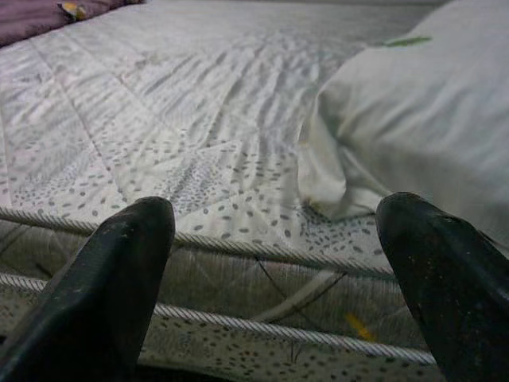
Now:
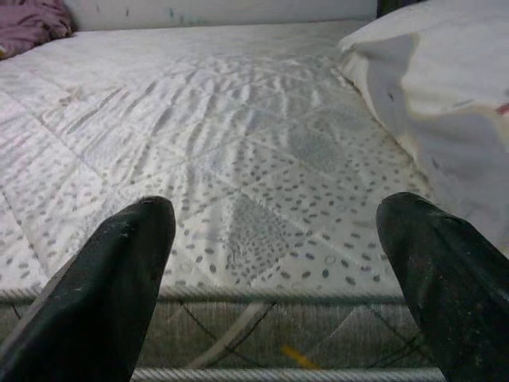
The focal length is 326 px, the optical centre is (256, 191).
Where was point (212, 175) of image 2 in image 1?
[284, 147]
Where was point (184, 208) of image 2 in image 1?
[258, 175]
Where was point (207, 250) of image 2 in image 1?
[281, 215]
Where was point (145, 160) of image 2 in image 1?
[219, 126]
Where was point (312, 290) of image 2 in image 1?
[383, 266]
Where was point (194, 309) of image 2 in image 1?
[268, 266]
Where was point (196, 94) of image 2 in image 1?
[266, 68]
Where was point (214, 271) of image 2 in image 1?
[288, 236]
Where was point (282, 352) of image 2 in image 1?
[345, 321]
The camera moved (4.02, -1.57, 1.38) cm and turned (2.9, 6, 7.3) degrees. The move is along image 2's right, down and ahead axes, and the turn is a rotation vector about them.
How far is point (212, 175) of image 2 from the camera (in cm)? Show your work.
Same point in image 1: (284, 147)
Lens distortion: small
Without the rotation = (284, 147) rotated by (-2.9, -6, -7.3) degrees = (245, 163)
Shift in x = 245 - 212 = 33 px
Pixels from centre = 245 - 256 = -11 px
Depth = (focal length * move right - pixels from centre * move ahead) / shift = (326 * 4.02 - (-11) * 1.38) / 33 = (1310.52 - (-15.18)) / 33 = 1325.7 / 33 = 40.2 cm
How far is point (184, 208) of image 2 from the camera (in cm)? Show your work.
Same point in image 1: (258, 175)
Lens distortion: small
Without the rotation = (258, 175) rotated by (-2.9, -6, -7.3) degrees = (223, 193)
Shift in x = 223 - 184 = 39 px
Pixels from centre = 223 - 256 = -33 px
Depth = (focal length * move right - pixels from centre * move ahead) / shift = (326 * 4.02 - (-33) * 1.38) / 39 = (1310.52 - (-45.54)) / 39 = 1356.06 / 39 = 34.8 cm
